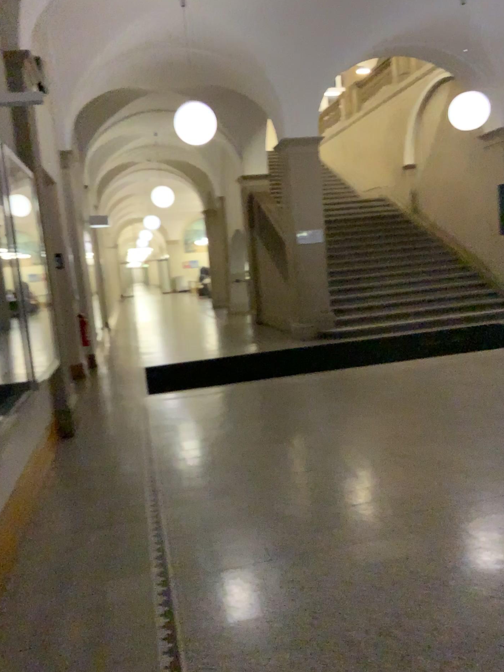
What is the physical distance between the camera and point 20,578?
106 inches

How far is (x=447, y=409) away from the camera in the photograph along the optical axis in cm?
485

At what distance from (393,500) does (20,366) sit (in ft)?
7.35

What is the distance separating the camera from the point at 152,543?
2922 mm

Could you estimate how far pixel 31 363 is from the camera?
11.8 ft

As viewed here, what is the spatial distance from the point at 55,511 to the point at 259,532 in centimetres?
130

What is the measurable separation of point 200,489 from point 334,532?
3.30 feet

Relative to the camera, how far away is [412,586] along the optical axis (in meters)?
2.37

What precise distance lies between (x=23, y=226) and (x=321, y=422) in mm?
2822

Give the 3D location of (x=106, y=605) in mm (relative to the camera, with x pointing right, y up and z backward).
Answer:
(-609, -1128, -2428)

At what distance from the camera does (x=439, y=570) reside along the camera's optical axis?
247 centimetres

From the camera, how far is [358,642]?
2058mm

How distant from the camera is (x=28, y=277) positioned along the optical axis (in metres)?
3.56

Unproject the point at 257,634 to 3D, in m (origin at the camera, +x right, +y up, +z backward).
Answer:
(0.02, -1.11, -2.15)

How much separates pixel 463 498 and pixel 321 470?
920mm

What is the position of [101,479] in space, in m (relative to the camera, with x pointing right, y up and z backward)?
(-1.02, -0.97, -3.90)

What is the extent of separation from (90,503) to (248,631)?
165 centimetres

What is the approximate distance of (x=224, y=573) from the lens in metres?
2.59
